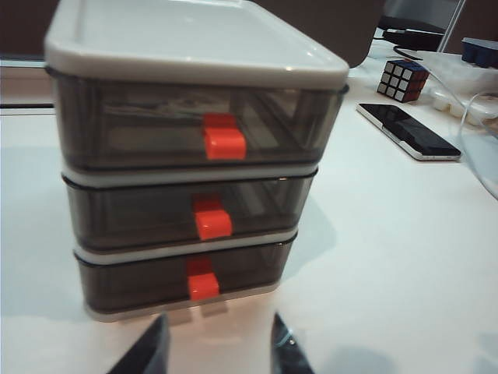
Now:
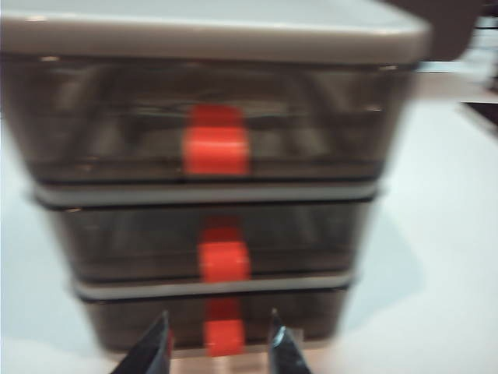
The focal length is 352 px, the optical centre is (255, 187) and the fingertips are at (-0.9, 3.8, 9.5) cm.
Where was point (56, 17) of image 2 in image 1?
[100, 54]
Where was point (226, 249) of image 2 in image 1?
[216, 215]
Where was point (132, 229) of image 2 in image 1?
[132, 206]
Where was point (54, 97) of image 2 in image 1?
[94, 107]
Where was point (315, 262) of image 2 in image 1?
[271, 223]
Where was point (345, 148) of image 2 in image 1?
[294, 141]
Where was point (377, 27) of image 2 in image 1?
[323, 67]
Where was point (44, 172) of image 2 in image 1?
[83, 161]
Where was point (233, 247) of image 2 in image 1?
[220, 213]
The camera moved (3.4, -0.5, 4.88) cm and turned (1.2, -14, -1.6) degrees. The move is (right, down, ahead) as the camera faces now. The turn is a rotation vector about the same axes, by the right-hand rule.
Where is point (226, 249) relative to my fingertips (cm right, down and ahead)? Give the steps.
Match in image 1: (216, 215)
Lens distortion: small
Without the rotation = (216, 215) rotated by (-1.2, 14, 1.6) degrees = (302, 223)
Disparity in x = 302 - 226 = 76 px
Pixels from centre = 302 - 255 = 47 px
Depth = (focal length * move right - pixels from centre * move ahead) / disparity = (352 * 3.4 - 47 * 4.88) / 76 = (1196.8 - 229.36) / 76 = 967.44 / 76 = 12.7 cm
Right of the camera = (x - centre x) * depth / focal length = (226 - 255) * 12.7 / 352 = -1.0 cm
Down from the camera = (y - centre y) * depth / focal length = (249 - 187) * 12.7 / 352 = 2.2 cm
Offset = (right, down, depth) - fingertips = (-1.0, 2.2, 12.7) - (-0.9, 3.8, 9.5) = (-0.1, -1.6, 3.2) cm
Between the fingers? no
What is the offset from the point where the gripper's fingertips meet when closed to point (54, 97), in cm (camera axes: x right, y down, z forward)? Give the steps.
Match in image 1: (94, 107)
Lens distortion: small
Without the rotation = (94, 107) rotated by (-1.2, 14, 1.6) degrees = (192, 117)
Disparity in x = 192 - 54 = 138 px
Pixels from centre = 192 - 255 = -63 px
Depth = (focal length * move right - pixels from centre * move ahead) / disparity = (352 * 3.4 - (-63) * 4.88) / 138 = (1196.8 - (-307.44)) / 138 = 1504.24 / 138 = 10.9 cm
Right of the camera = (x - centre x) * depth / focal length = (54 - 255) * 10.9 / 352 = -6.2 cm
Down from the camera = (y - centre y) * depth / focal length = (97 - 187) * 10.9 / 352 = -2.8 cm
Offset = (right, down, depth) - fingertips = (-6.2, -2.8, 10.9) - (-0.9, 3.8, 9.5) = (-5.3, -6.6, 1.4) cm
Between the fingers? no
